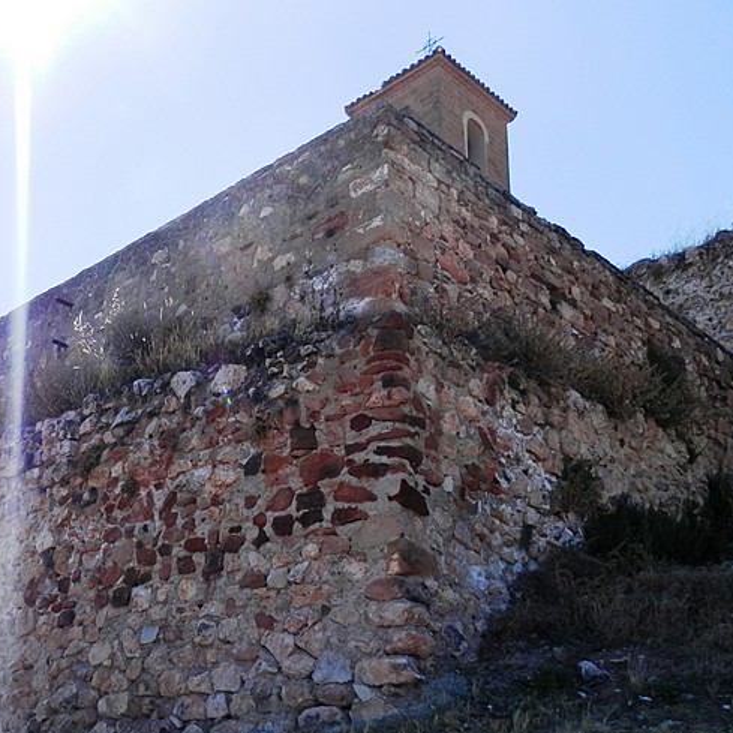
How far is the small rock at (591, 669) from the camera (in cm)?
510.9
